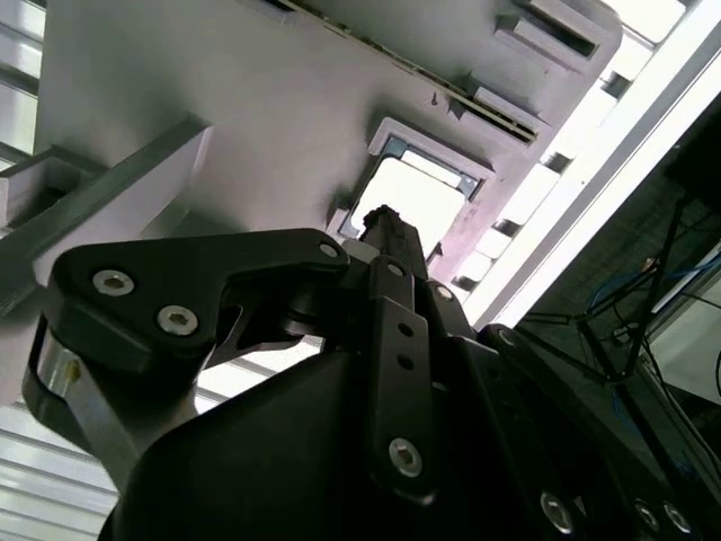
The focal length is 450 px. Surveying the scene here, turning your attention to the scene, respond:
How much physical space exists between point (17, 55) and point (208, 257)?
18.6 cm

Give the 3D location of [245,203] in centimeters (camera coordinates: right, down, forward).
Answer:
(-5.7, -3.2, 22.5)

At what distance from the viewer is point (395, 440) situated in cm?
6.8

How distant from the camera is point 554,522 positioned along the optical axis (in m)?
0.065

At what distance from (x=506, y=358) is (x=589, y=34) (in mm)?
125

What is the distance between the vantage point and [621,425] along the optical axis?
5.020ft

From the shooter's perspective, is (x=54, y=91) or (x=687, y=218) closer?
(x=54, y=91)

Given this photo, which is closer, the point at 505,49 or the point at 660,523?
the point at 660,523

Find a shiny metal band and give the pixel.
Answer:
[51,373]

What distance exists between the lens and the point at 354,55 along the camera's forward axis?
0.187 metres

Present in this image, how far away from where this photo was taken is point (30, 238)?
0.356 feet

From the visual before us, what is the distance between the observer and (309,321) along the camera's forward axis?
0.114 m

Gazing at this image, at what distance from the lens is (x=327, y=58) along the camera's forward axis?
0.188m

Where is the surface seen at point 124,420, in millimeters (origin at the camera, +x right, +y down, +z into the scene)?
(-36, 24, 68)

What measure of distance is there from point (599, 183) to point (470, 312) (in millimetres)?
98

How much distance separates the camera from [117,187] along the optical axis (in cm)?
14.0

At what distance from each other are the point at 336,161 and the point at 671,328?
1254mm

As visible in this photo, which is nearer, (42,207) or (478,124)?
(478,124)
